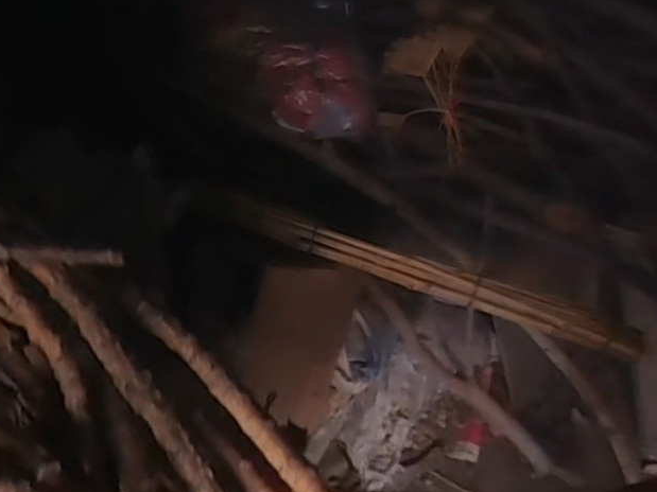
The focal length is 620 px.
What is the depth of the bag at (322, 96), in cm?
98.8
